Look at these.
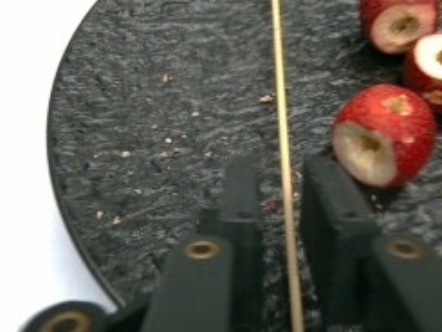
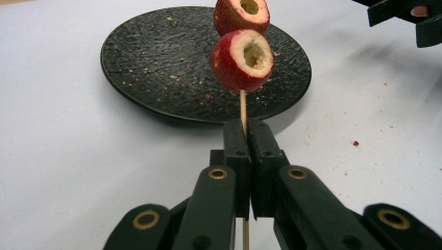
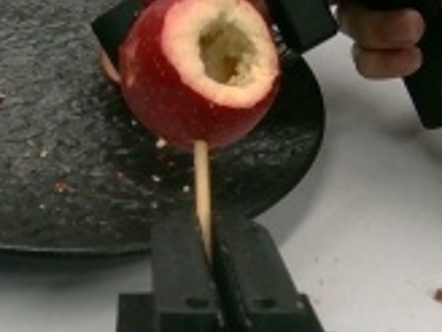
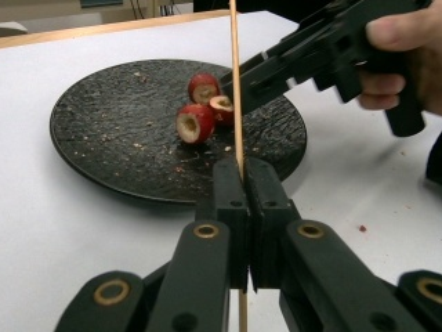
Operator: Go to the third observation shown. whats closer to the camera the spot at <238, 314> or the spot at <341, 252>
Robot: the spot at <238, 314>
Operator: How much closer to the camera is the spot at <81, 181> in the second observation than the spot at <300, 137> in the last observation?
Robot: 4.0 inches
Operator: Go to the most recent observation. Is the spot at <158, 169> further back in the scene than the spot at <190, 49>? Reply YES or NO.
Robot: NO
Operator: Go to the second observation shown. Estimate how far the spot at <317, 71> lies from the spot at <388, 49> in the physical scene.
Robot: 5.8 inches
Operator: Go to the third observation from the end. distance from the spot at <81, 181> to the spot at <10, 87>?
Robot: 5.0 inches
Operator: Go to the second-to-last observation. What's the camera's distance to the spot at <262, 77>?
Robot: 4.6 inches
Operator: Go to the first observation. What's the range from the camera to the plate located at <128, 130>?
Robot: 5.3 inches
